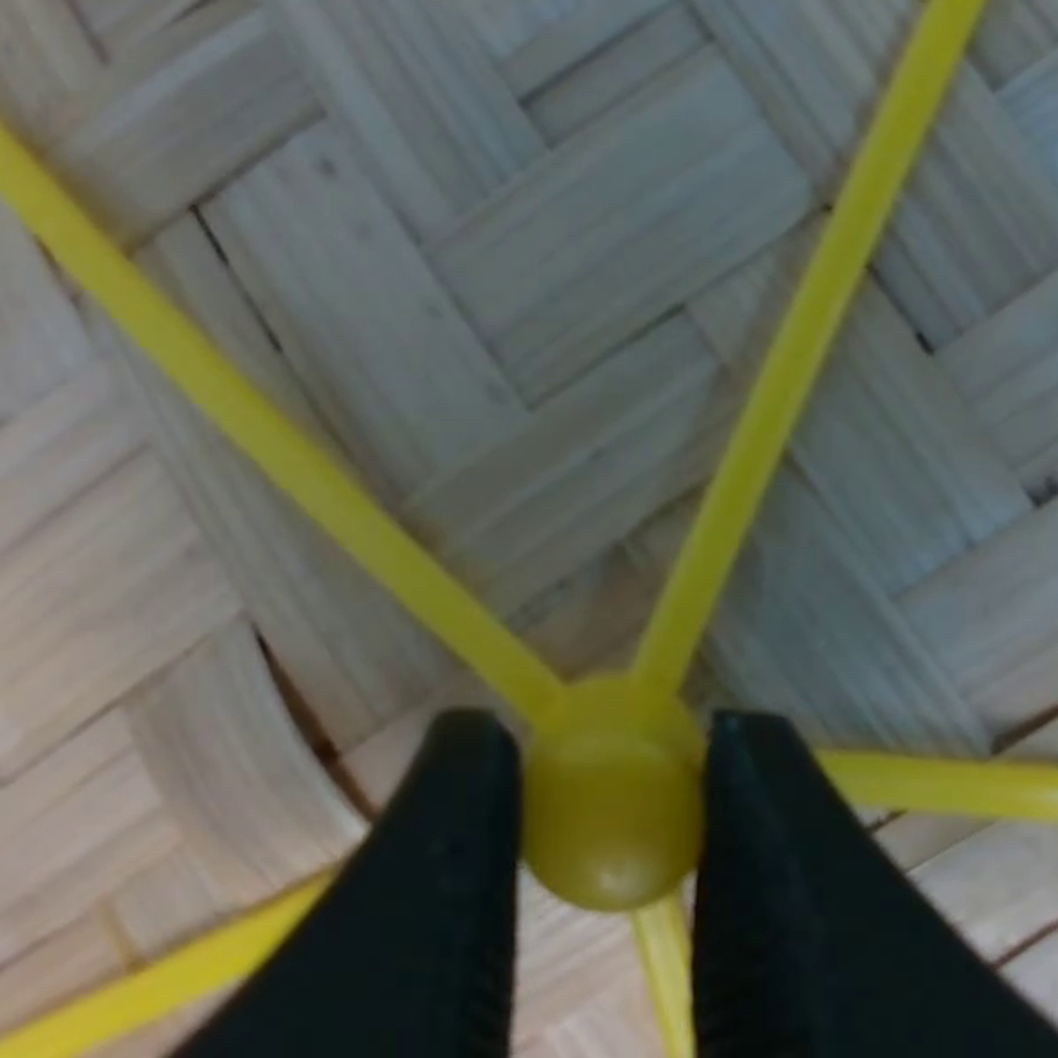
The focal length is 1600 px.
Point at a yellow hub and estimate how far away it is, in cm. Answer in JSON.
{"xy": [610, 829], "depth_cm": 10.6}
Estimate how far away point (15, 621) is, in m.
0.12
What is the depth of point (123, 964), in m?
0.13
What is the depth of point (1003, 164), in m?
0.12
